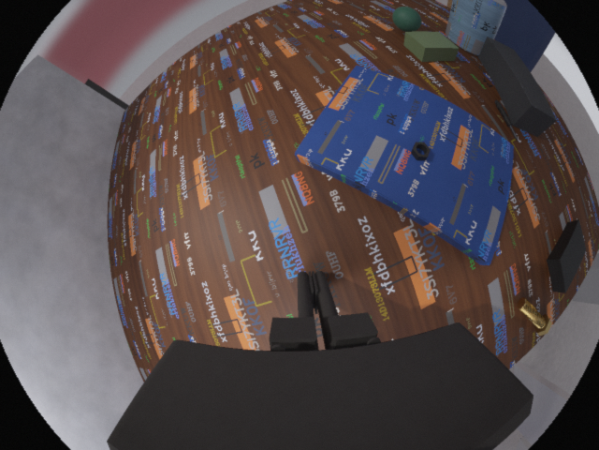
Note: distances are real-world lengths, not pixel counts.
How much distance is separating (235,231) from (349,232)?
0.322 feet

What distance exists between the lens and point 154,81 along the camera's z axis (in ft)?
0.99

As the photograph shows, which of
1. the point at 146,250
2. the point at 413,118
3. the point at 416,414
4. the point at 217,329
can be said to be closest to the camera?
the point at 416,414

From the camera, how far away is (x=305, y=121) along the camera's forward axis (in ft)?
0.56

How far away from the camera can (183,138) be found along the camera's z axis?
0.21 metres

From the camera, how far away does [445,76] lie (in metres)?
0.14

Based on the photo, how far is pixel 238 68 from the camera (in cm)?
21.5

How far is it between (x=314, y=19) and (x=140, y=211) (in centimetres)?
40.7

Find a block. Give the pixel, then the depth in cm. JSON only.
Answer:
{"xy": [430, 48], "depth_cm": 12.7}

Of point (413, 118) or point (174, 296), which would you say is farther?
point (174, 296)

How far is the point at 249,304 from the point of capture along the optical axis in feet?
0.52

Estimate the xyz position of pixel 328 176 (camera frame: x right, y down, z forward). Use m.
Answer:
(0.023, -0.039, 0.158)

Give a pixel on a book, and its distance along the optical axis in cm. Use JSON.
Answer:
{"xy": [387, 170], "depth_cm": 13.2}

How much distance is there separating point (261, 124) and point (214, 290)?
0.556 feet

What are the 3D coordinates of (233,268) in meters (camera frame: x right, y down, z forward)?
(-0.058, 0.038, 0.167)

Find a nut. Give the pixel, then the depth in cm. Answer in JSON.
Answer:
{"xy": [422, 148], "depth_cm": 12.5}

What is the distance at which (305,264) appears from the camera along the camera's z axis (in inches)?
5.97

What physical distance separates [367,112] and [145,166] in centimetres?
30.6

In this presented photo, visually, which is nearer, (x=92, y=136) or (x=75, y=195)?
(x=75, y=195)

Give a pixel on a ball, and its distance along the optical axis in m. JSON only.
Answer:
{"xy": [403, 25], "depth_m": 0.145}

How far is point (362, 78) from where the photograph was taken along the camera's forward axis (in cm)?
14.9
